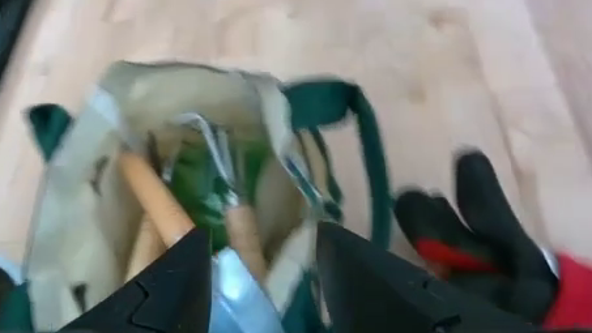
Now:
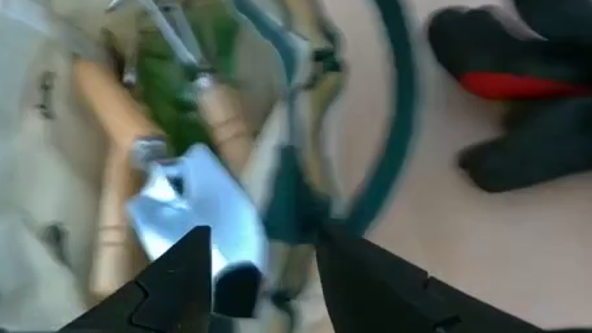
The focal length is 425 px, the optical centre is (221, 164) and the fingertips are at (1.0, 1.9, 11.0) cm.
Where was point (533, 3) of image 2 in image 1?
[472, 207]
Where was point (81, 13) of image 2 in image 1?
[140, 118]
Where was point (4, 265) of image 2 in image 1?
[43, 310]
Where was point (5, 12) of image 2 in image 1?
[92, 105]
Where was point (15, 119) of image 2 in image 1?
[74, 188]
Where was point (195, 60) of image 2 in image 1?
[228, 181]
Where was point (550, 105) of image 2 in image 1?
[475, 278]
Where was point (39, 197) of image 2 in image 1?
[78, 259]
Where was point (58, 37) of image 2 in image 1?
[120, 131]
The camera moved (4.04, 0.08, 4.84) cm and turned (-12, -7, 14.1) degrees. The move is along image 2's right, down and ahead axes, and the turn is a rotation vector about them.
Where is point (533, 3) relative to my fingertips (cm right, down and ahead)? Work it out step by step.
Same point in image 1: (472, 207)
Lens distortion: small
Without the rotation = (472, 207) rotated by (12, 7, -14.1) degrees = (545, 42)
Shift in y = 42 - 3 = 39 px
Pixels from centre = 42 - 164 = -122 px
Depth = (focal length · move down - pixels from centre · move ahead) / shift = (425 · 0.08 - (-122) · 4.84) / 39 = (34 - (-590.48)) / 39 = 624.48 / 39 = 16.0 cm
Right of the camera ≈ 11.9 cm
Down from the camera ≈ -6.2 cm
From the fingertips = (right, down, depth) - fingertips = (11.9, -6.2, 16.0) - (1.0, 1.9, 11.0) = (10.9, -8.1, 5.0) cm
If I closed now, would that point be between the fingertips? no
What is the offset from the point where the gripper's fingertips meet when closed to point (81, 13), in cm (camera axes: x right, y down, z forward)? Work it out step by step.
Same point in image 1: (140, 118)
Lens distortion: small
Without the rotation = (140, 118) rotated by (12, 7, -14.1) degrees = (170, 43)
Shift in x = 170 - 81 = 89 px
Pixels from centre = 170 - 221 = -51 px
Depth = (focal length · move right - pixels from centre · move ahead) / shift = (425 · 4.04 - (-51) · 4.84) / 89 = (1717 - (-246.84)) / 89 = 1963.84 / 89 = 22.1 cm
Right of the camera = (x - centre x) · depth / focal length = (81 - 221) · 22.1 / 425 = -7.3 cm
Down from the camera = (y - centre y) · depth / focal length = (13 - 164) · 22.1 / 425 = -7.9 cm
From the fingertips = (right, down, depth) - fingertips = (-7.3, -7.9, 22.1) - (1.0, 1.9, 11.0) = (-8.3, -9.8, 11.1) cm
If I closed now, would that point be between the fingertips? no
